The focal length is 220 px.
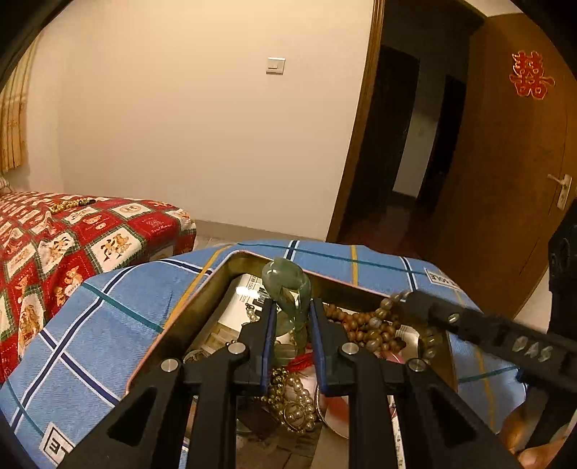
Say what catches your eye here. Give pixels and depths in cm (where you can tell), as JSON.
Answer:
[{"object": "green jade bangle", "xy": [286, 281]}, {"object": "brown bead string", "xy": [356, 324]}, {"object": "open doorway", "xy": [403, 144], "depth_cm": 228.0}, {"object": "gold bead string", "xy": [70, 204]}, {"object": "red patterned cover", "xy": [54, 237]}, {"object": "blue plaid cloth", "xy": [108, 324], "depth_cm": 13.2}]

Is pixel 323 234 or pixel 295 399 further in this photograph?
pixel 323 234

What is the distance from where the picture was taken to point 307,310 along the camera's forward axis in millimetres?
112

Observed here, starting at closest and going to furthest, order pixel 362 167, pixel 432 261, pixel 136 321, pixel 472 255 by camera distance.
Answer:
pixel 136 321 → pixel 472 255 → pixel 432 261 → pixel 362 167

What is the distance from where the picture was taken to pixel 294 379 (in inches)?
5.25

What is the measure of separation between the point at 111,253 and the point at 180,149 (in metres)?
1.065

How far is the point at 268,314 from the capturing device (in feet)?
0.325

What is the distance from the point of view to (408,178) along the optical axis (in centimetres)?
254.6

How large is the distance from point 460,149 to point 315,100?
101.3cm

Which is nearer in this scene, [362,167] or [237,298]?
[237,298]

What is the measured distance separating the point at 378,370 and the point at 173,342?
0.122 m

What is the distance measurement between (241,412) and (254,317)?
0.086m

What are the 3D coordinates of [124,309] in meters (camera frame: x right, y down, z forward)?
(-0.146, 0.053, 0.150)

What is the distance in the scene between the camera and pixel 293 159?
1087 millimetres

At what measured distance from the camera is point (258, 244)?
0.276 m

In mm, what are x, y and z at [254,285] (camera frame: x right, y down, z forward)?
(-34, 33, 199)

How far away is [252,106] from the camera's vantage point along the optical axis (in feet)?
3.063

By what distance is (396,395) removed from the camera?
62 millimetres
